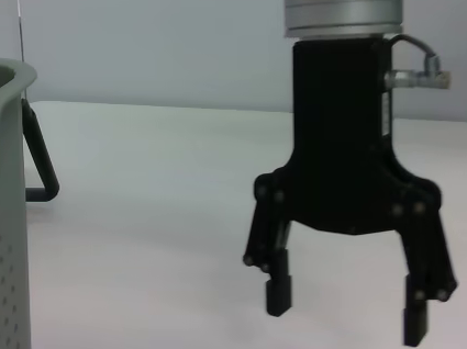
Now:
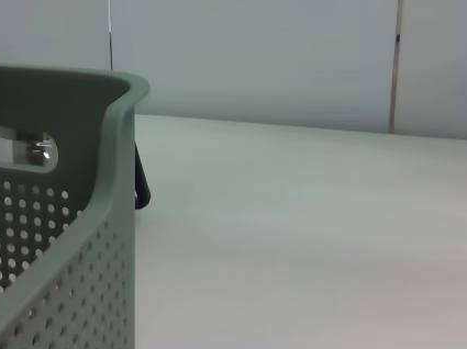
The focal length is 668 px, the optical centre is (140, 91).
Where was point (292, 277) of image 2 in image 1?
[202, 261]
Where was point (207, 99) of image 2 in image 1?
[120, 83]
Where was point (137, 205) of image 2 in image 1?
[41, 198]
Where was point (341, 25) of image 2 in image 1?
[249, 5]
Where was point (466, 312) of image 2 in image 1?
[370, 286]
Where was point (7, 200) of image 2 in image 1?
out of view
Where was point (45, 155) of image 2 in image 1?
out of view
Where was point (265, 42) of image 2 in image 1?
[175, 24]
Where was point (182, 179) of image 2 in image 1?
[94, 166]
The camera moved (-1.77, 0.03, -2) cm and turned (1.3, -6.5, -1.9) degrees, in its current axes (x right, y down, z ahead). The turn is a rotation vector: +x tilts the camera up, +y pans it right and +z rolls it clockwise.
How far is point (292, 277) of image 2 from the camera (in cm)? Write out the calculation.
Same point in image 1: (202, 261)
Lens distortion: small
Corrected for the turn = (202, 261) rotated by (-1.3, 6.5, 1.9) degrees = (274, 284)
Shift in x = 274 - 292 = -18 px
Pixels from centre = 274 - 140 = 134 px
Depth = (focal length · move right - pixels from centre · move ahead) / shift = (668 · (-1.77) - 134 · (-2)) / (-18) = (-1182.36 - (-268)) / (-18) = -914.36 / (-18) = 50.8 cm
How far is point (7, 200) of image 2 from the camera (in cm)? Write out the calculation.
Same point in image 1: out of view, so can't triangulate
Depth ≈ 41.0 cm
